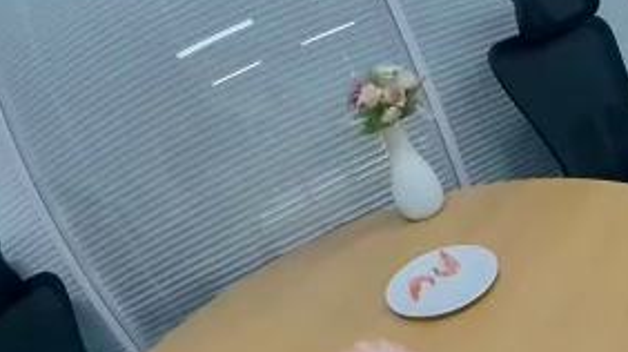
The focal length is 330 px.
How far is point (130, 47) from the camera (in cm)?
72.6
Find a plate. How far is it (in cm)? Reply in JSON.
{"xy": [439, 281], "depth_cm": 43.3}
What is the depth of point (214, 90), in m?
0.795
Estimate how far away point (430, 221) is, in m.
0.656
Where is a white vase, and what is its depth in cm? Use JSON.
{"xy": [415, 183], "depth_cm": 66.2}
